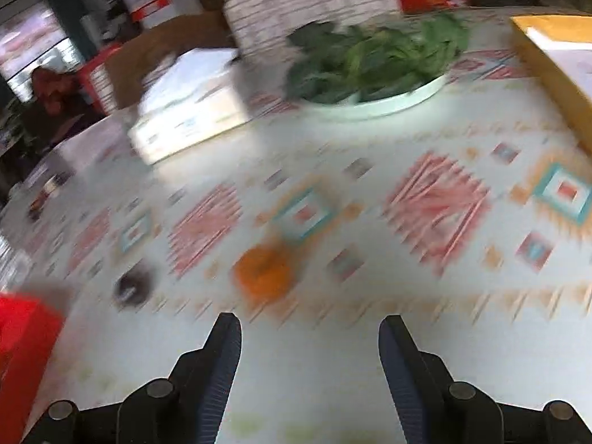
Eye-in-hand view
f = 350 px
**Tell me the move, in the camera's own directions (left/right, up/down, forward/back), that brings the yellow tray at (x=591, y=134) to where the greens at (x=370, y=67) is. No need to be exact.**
14 cm left, 7 cm up, 9 cm forward.

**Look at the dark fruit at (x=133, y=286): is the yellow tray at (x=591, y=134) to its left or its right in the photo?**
Right.

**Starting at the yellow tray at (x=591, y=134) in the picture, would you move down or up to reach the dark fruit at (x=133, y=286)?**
Down.

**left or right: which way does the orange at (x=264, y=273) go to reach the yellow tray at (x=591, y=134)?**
Right.

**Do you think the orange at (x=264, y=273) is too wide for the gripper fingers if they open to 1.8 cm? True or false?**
True.

